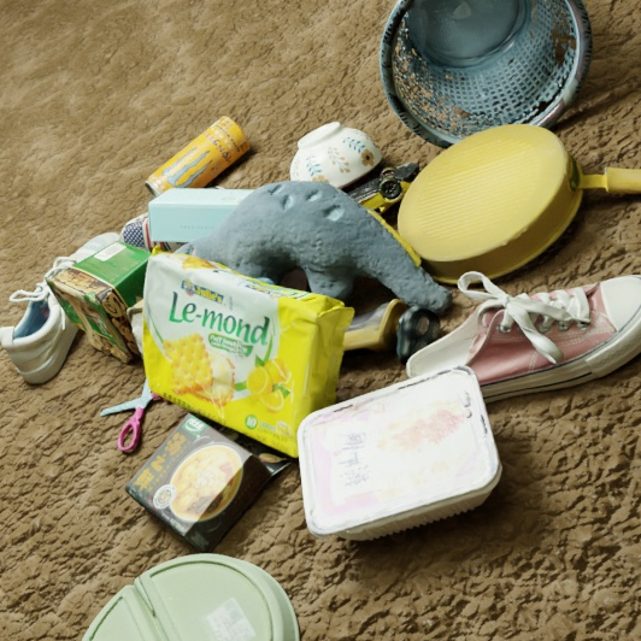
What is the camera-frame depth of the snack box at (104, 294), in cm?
132.9
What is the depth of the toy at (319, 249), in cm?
119.9
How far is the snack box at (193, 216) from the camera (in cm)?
132.0
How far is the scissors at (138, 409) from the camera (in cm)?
124.2
